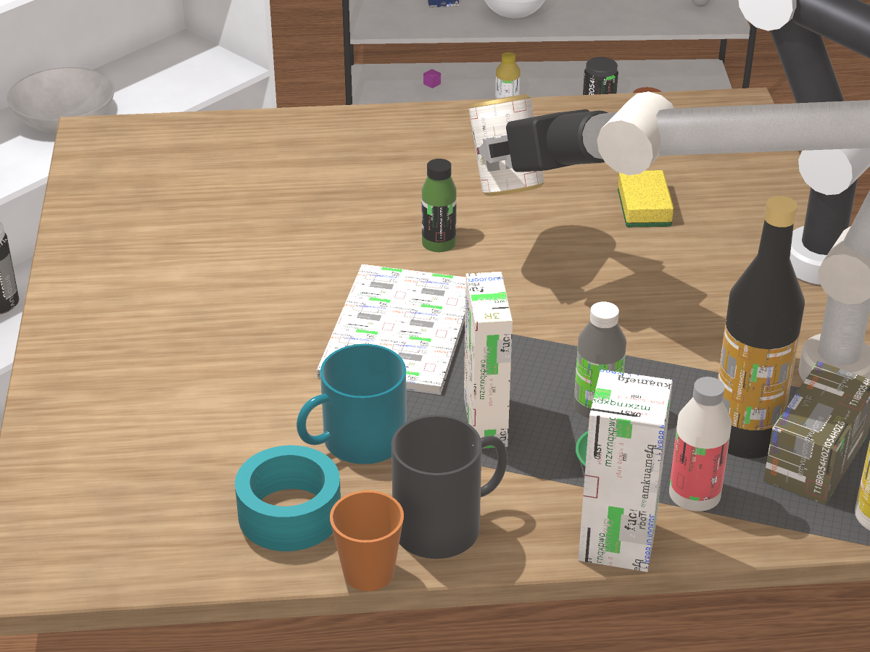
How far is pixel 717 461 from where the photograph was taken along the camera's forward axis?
1649 millimetres

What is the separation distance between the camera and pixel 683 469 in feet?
5.45

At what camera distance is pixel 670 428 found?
1.79 metres

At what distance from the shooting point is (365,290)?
1969 mm

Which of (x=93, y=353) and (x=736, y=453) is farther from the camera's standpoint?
(x=93, y=353)

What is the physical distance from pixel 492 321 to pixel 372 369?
0.18 m

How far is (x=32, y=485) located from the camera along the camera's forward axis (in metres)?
1.72

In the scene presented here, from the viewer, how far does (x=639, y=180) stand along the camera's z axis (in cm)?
213.2

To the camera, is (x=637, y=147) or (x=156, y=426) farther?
(x=156, y=426)

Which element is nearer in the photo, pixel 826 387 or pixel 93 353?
pixel 826 387

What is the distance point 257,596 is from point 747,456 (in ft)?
1.79

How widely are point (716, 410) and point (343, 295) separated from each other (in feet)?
1.79

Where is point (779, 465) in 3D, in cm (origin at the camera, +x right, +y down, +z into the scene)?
(35.8, 14.5, 169.8)

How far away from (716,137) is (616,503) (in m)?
0.39

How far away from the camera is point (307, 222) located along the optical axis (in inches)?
82.95

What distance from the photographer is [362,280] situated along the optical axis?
1985 mm

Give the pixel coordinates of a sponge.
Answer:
(645,199)

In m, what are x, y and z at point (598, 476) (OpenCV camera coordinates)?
(0.156, 0.143, 1.556)
